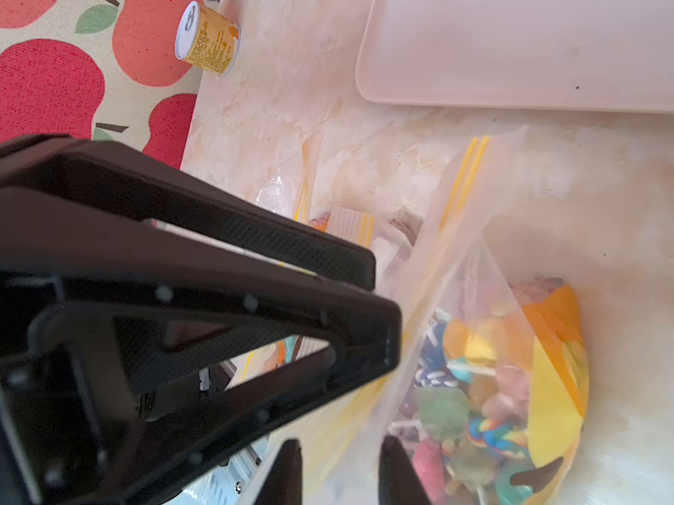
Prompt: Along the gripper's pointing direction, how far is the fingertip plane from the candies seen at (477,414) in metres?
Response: 0.065 m

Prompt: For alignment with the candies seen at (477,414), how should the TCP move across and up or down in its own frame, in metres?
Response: right 0.061 m; down 0.061 m

